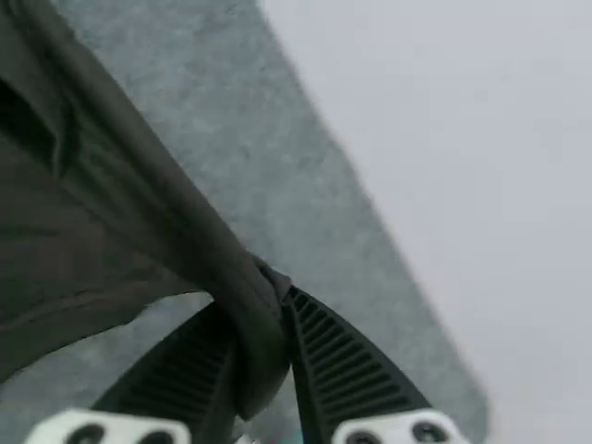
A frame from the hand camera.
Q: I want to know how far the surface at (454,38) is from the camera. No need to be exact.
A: From where the picture was taken, the surface at (454,38) is about 29 cm away.
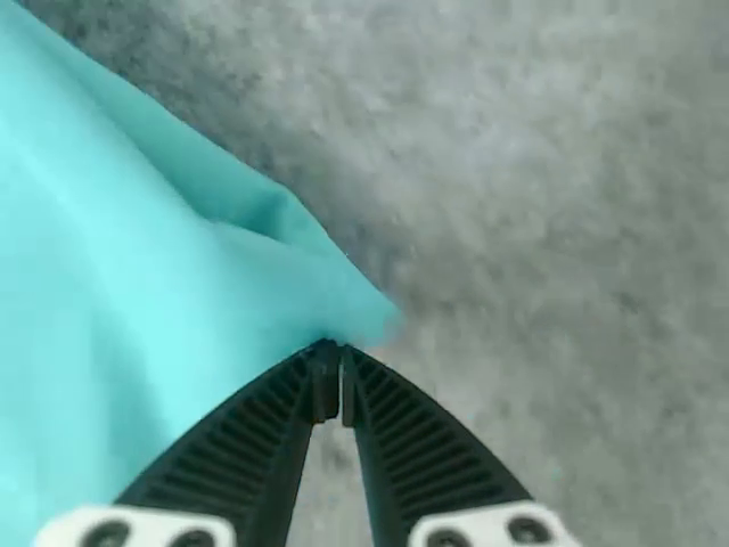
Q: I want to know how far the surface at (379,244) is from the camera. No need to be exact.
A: From where the picture was taken, the surface at (379,244) is about 15 cm away.
